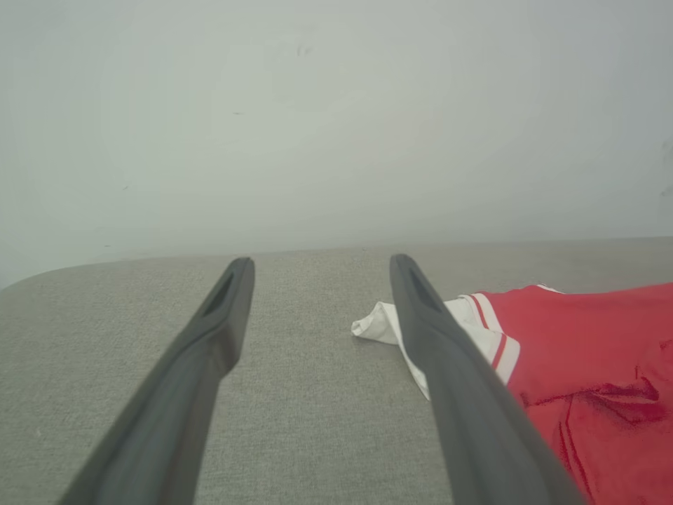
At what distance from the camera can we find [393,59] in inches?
20.55

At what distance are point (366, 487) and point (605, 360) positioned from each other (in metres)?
0.196

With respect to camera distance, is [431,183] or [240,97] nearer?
[240,97]

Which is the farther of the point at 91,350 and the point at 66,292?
the point at 66,292

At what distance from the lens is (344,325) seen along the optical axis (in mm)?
317

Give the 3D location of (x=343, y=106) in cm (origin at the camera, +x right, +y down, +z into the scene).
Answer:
(1.1, -23.7, 54.8)

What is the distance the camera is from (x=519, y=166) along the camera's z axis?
2.051 feet

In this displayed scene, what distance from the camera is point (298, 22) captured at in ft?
1.599

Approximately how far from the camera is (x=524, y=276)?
39.4 centimetres

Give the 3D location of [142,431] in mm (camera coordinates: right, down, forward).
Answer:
(-33, 30, 58)

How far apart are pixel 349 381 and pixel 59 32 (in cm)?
61.4

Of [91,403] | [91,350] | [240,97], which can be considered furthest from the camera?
[240,97]

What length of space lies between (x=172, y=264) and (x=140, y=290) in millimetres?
69

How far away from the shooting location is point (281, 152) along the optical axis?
0.573m

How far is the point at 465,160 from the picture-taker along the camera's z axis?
2.000 ft

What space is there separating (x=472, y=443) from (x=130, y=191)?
660mm

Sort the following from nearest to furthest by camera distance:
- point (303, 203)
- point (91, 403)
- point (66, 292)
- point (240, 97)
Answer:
point (91, 403) → point (66, 292) → point (240, 97) → point (303, 203)

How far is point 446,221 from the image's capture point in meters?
0.663

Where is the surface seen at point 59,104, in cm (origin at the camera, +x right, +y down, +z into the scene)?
(-42.7, -22.8, 50.7)

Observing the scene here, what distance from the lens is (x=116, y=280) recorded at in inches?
15.85

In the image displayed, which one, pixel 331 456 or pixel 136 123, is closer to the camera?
pixel 331 456

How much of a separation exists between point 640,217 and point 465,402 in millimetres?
900

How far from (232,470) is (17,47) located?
2.109 ft
